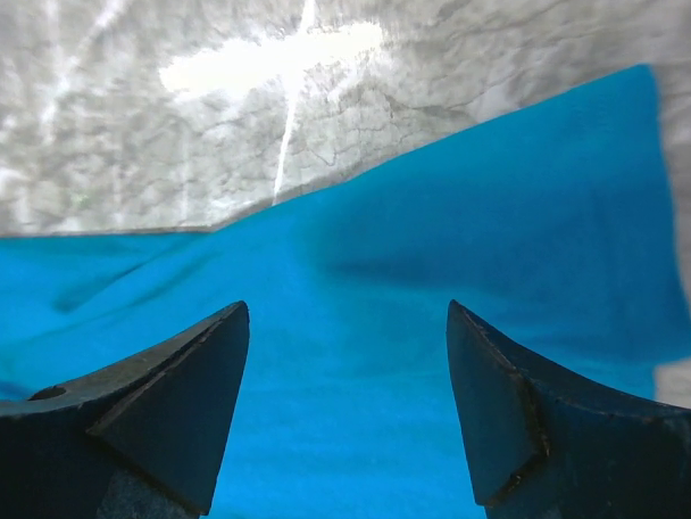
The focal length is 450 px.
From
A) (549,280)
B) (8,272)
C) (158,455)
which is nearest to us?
(158,455)

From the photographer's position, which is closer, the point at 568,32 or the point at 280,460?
the point at 568,32

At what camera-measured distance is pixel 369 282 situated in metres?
0.182

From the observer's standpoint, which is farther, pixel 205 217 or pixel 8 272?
pixel 8 272

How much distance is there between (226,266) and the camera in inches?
7.83

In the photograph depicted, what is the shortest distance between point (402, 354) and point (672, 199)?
114mm

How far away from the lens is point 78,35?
0.180 m

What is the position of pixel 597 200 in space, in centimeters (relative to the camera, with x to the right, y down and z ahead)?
(8.4, -2.0, 14.6)

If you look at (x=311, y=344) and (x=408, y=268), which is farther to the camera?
(x=311, y=344)

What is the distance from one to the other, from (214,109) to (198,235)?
0.180ft

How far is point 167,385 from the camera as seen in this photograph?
89 millimetres

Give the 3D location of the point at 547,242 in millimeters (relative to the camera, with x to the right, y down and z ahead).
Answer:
(72, -6, 156)

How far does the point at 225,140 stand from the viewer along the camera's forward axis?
179mm

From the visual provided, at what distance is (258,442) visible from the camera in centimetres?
23.9

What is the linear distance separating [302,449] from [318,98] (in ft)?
0.563

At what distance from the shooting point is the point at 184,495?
9.8cm

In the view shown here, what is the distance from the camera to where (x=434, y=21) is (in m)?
0.142

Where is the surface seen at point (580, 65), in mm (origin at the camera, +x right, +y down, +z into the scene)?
(73, -60, 135)

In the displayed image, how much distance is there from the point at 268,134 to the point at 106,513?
134mm

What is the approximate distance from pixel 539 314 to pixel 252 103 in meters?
0.135

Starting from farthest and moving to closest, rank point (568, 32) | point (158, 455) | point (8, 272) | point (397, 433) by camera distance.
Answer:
point (8, 272) > point (397, 433) > point (568, 32) > point (158, 455)

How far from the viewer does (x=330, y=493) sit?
0.238 metres

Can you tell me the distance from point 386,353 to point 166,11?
16.0cm
